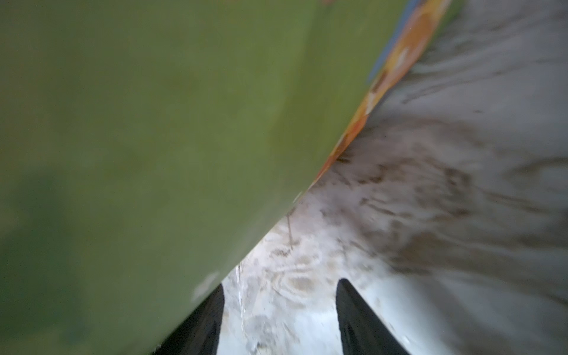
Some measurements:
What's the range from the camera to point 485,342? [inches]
Approx. 3.2in.

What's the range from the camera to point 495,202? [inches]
Approx. 3.4in.

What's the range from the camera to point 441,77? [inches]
Approx. 4.4in.

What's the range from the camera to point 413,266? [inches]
Approx. 4.1in.

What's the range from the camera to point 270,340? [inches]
Approx. 6.7in.

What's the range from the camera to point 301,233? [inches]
Approx. 6.6in.

